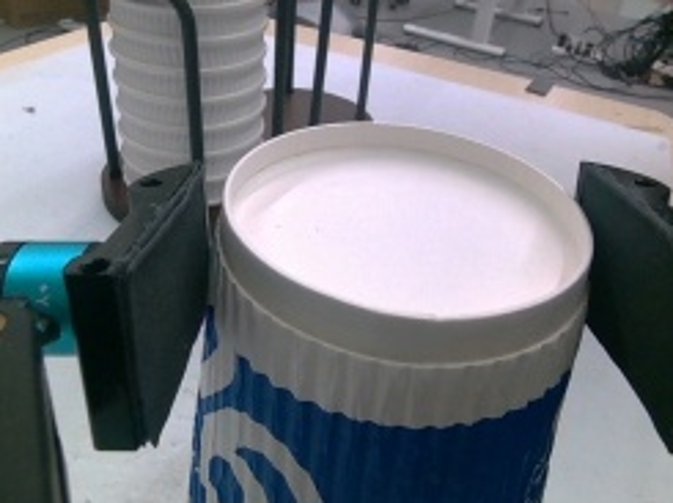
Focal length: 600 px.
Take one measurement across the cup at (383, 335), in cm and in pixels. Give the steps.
Real size ≈ 5.4 cm
Edge pixels: (209, 316), (575, 356)
Apparent size = √((575 - 209)² + (356 - 316)²) = 368 px
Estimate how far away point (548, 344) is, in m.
0.079
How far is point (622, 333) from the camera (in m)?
0.088
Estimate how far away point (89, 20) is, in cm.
29.0
